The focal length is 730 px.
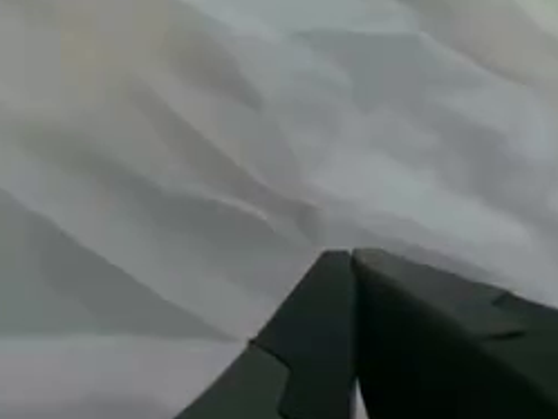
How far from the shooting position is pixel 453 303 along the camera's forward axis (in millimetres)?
86

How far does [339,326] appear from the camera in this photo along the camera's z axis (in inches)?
3.17

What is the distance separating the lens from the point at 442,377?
0.068 metres

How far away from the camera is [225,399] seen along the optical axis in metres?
0.066
